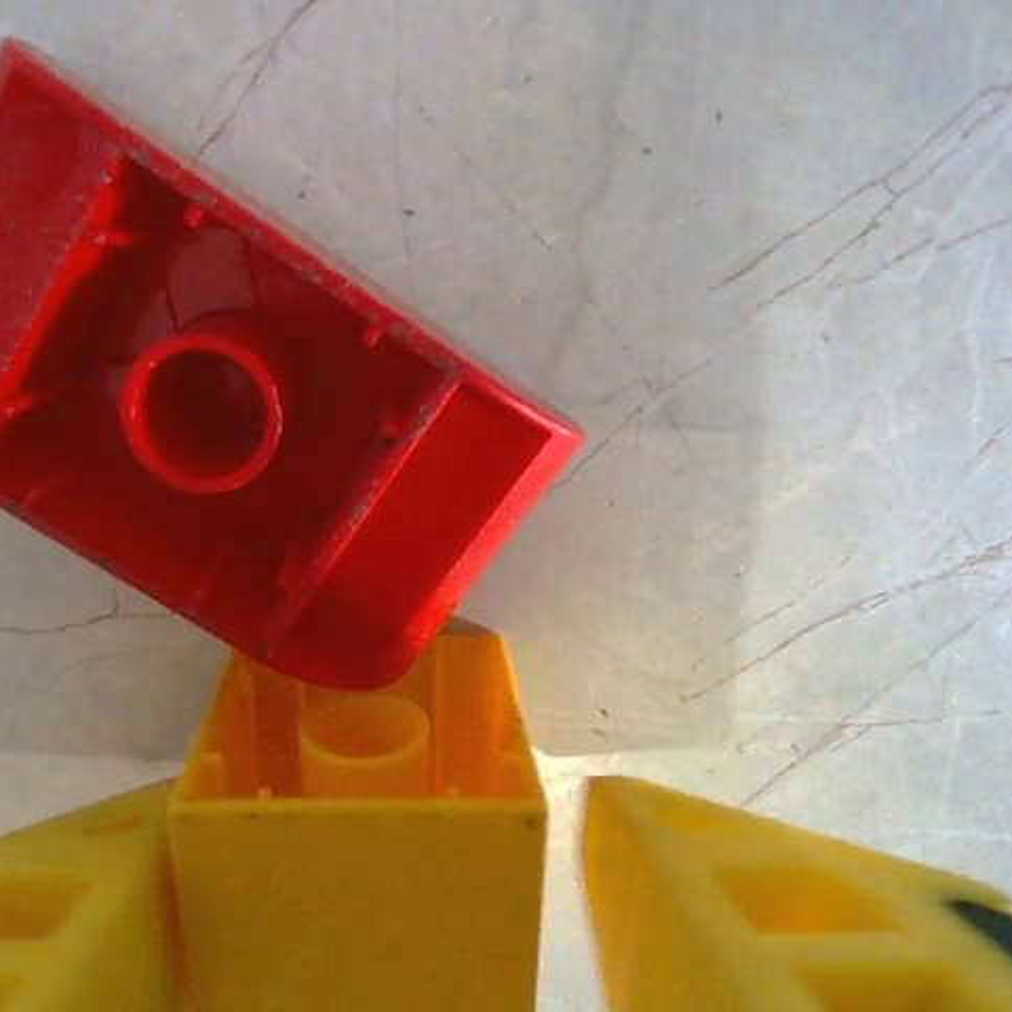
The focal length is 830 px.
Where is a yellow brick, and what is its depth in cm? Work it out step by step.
Pixel: (363, 888)
Endpoints: (169, 816), (545, 816)
Size in pixels = 545 - 169 = 376 px
True size ≈ 3.0 cm
Distance from the camera = focal length * true size / size in pixels = 830 * 3.0 / 376 = 6.6 cm
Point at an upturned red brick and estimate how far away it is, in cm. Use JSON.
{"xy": [203, 403], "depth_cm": 7.6}
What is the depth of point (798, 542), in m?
0.094
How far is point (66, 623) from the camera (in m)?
0.097
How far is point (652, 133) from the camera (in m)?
0.081
